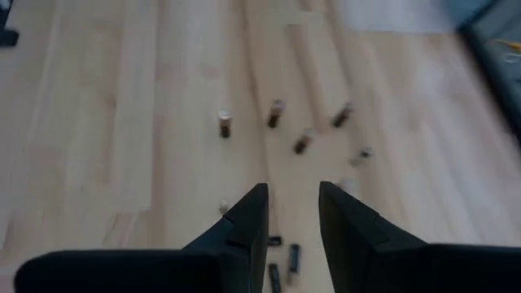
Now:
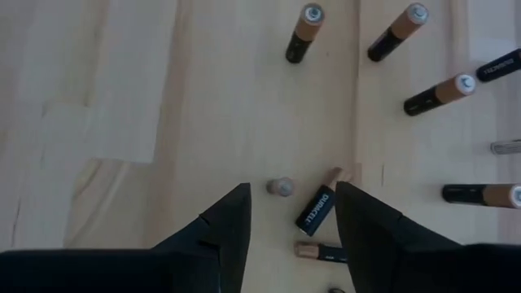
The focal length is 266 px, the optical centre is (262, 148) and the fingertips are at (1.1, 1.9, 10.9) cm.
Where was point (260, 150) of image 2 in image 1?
[212, 189]
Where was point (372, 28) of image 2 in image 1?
[267, 110]
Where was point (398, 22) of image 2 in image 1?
[272, 108]
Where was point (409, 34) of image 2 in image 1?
[280, 113]
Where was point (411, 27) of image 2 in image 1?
[279, 110]
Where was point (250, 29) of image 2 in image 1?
[196, 124]
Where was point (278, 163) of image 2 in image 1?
[224, 195]
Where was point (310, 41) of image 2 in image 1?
[228, 126]
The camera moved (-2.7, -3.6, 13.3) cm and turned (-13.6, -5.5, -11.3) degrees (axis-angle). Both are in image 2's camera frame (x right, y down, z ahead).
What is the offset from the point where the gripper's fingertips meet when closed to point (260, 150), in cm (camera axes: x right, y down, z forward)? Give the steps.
In image 1: (212, 189)
Lens distortion: small
Corrected for the turn = (212, 189) rotated by (13.6, 5.5, 11.3) degrees = (237, 118)
Shift in y = 118 − 150 = -32 px
Pixels from centre = 118 − 148 = -30 px
Depth = (focal length × move down − pixels from centre × move ahead) ÷ shift = (266 × (-3.6) − (-30) × 13.3) ÷ (-32) = (-957.6 − (-399)) ÷ (-32) = -558.6 ÷ (-32) = 17.5 cm
Right of the camera = (x − centre x) × depth ÷ focal length = (260 − 262) × 17.5 ÷ 266 = -0.1 cm
Down from the camera = (y − centre y) × depth ÷ focal length = (150 − 148) × 17.5 ÷ 266 = 0.1 cm
From the fingertips = (right, down, depth) − fingertips = (-0.1, 0.1, 17.5) − (1.1, 1.9, 10.9) = (-1.2, -1.8, 6.6) cm
Is that point where the fingertips would close? no
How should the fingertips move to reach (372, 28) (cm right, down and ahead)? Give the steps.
In image 1: (267, 110)
Lens distortion: small
Corrected for the turn = (267, 110) rotated by (13.6, 5.5, 11.3) degrees = (308, 46)
Shift in x = 308 − 372 = -64 px
Pixels from centre = 308 − 262 = 46 px
Depth = (focal length × move right − pixels from centre × move ahead) ÷ shift = (266 × (-2.7) − 46 × 13.3) ÷ (-64) = (-718.2 − 611.8) ÷ (-64) = -1330 ÷ (-64) = 20.8 cm
Right of the camera ≈ 8.7 cm
Down from the camera ≈ -9.5 cm
From the fingertips = (right, down, depth) − fingertips = (8.7, -9.5, 20.8) − (1.1, 1.9, 10.9) = (7.6, -11.4, 9.9) cm
Is that point where the fingertips would close? no
